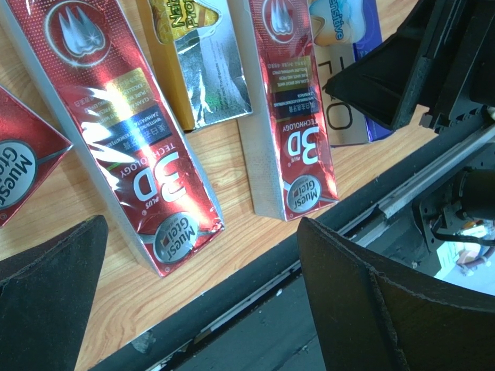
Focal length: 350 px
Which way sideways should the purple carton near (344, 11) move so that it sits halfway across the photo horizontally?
left
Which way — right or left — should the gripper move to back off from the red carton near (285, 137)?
left
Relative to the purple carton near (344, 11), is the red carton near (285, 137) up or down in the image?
down
